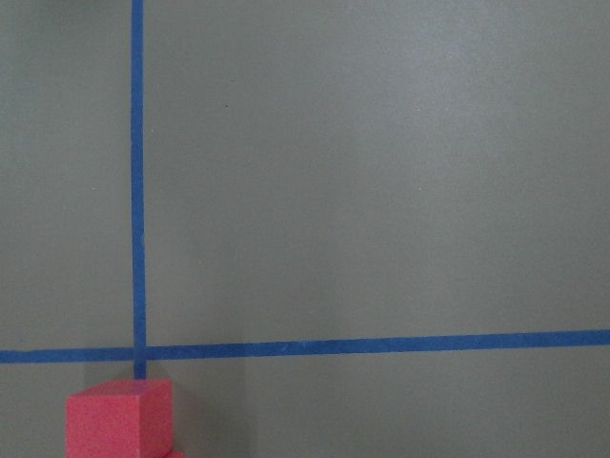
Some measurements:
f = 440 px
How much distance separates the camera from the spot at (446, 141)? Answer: 32.2 centimetres
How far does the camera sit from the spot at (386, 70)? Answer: 33.4 centimetres
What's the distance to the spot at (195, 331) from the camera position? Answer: 32.8 centimetres
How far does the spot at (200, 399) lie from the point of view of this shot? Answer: 32.2 centimetres
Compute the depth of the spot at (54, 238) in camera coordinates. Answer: 35.1 centimetres
